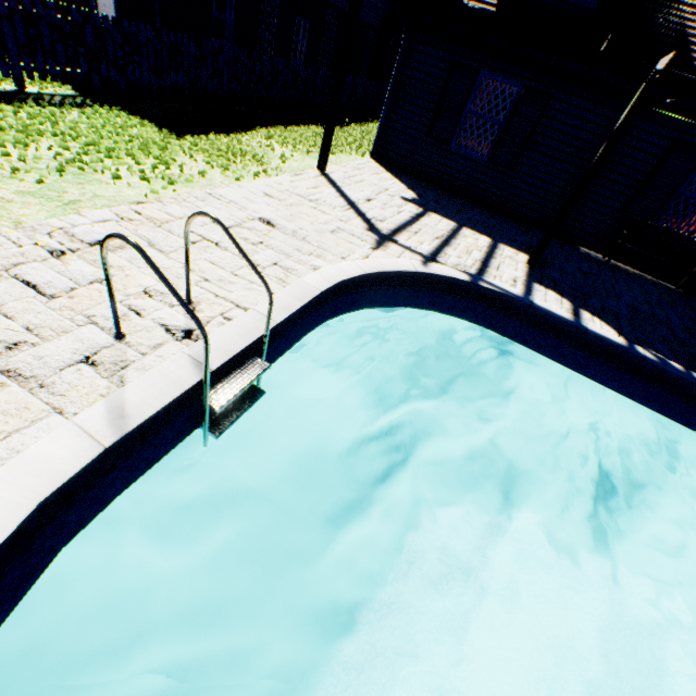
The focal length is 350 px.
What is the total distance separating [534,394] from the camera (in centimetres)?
597

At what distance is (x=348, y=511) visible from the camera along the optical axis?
4.76 meters

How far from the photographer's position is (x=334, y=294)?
4430 millimetres

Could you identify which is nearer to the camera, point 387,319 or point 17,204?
point 17,204

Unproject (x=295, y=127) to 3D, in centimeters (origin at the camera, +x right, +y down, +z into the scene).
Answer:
(-143, -598, 945)

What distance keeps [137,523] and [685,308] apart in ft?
33.5

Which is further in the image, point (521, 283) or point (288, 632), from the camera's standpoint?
point (521, 283)

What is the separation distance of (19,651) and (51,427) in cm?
139

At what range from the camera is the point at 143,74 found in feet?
26.8

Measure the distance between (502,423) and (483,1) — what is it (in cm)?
886

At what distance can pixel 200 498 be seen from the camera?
3.94m

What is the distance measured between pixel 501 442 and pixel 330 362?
364cm

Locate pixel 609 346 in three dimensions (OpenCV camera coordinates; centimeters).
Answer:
(379, -2, 504)

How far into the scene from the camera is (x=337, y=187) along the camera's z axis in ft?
23.2

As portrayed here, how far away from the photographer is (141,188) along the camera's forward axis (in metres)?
4.83

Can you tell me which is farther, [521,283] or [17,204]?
[521,283]

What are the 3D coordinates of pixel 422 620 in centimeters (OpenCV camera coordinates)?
(86, 316, 404)

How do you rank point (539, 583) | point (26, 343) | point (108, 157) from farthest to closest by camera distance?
point (108, 157) → point (539, 583) → point (26, 343)

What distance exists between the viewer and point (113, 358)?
2.55 metres

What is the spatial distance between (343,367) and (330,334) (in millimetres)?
1101

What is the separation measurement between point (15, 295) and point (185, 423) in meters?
1.66

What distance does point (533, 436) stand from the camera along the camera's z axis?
21.0 ft

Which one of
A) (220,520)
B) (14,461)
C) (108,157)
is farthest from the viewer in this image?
(108,157)
